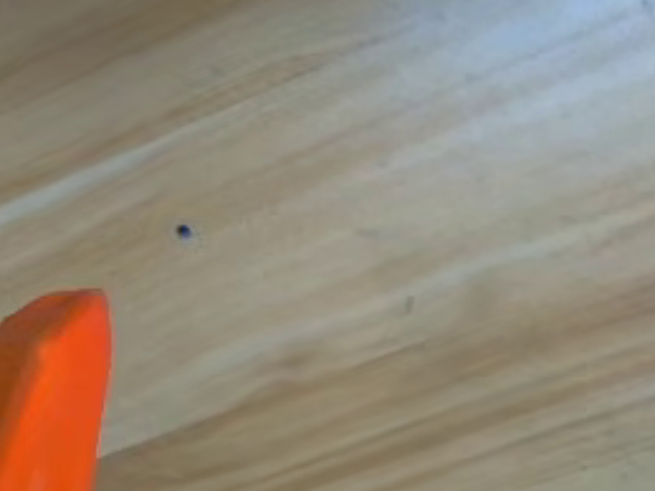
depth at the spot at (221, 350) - 10.1 in
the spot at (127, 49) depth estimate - 8.4 in
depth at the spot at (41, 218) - 9.3 in
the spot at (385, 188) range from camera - 9.2 in
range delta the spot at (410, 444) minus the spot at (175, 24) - 2.5 in
